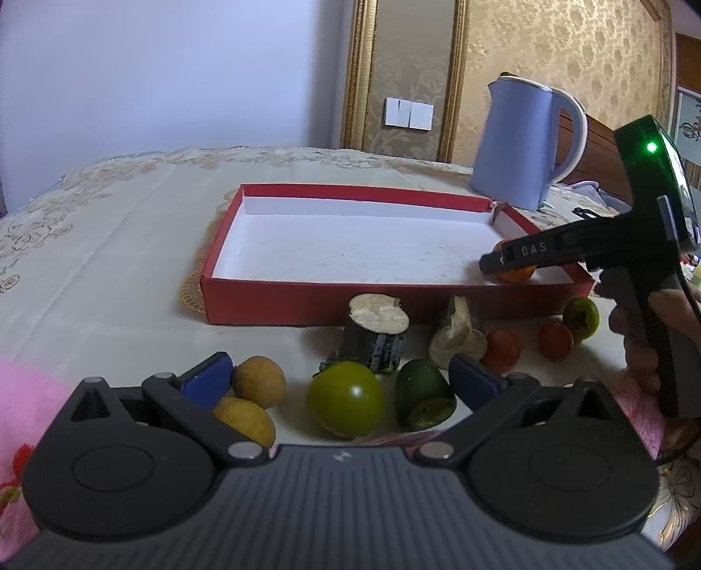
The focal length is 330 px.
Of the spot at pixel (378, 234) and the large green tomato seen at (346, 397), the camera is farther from the spot at pixel (378, 234).
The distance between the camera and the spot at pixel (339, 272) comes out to 25.8 centimetres.
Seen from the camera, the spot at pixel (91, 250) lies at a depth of 25.6 centimetres.
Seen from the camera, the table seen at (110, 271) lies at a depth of 23.0 centimetres.
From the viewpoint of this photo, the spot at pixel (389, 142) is 96.7 centimetres away.
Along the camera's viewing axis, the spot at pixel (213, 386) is 11.9 centimetres out.
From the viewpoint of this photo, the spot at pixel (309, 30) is 78.0 centimetres away.
